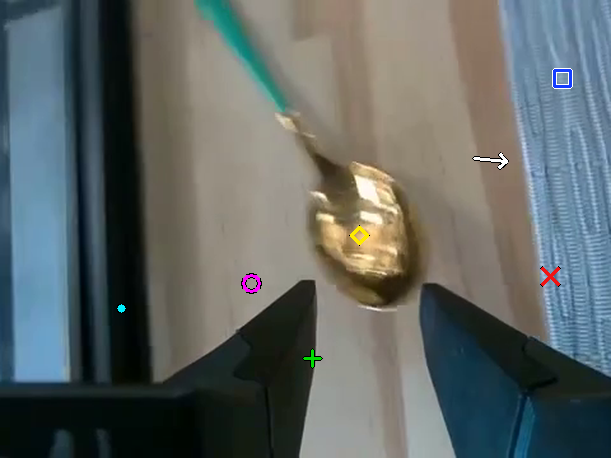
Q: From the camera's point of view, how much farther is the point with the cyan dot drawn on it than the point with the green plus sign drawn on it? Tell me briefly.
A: The gap is 6.3 cm.
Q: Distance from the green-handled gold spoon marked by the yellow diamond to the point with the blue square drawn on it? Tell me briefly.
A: Around 7.5 cm, point to point.
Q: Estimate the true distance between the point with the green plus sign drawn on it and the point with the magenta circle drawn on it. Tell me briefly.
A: Straight line: 5.7 cm.
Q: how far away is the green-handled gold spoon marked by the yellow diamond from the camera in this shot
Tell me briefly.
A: Its depth is about 12.6 cm.
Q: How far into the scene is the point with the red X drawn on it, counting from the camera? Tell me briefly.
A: Roughly 11.2 cm from the viewpoint.
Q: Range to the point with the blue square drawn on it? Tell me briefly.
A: 11.4 cm, roughly.
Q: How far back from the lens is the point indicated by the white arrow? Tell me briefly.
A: It's roughly 11.8 cm from the lens.
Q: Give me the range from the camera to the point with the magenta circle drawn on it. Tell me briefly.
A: It's roughly 14.5 cm from the lens.
